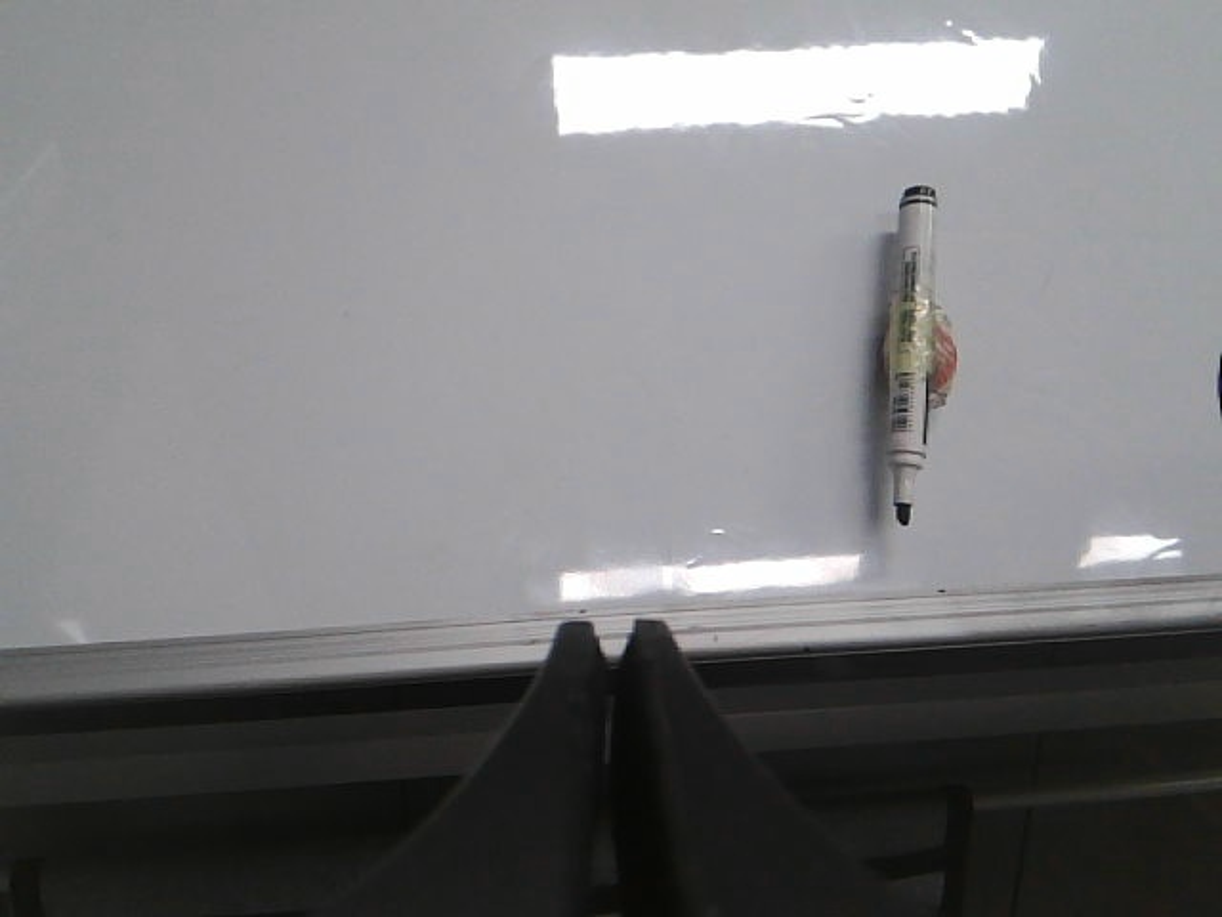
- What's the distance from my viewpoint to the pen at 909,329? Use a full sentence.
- From the lens, the pen at 909,329 is about 14.1 in away.
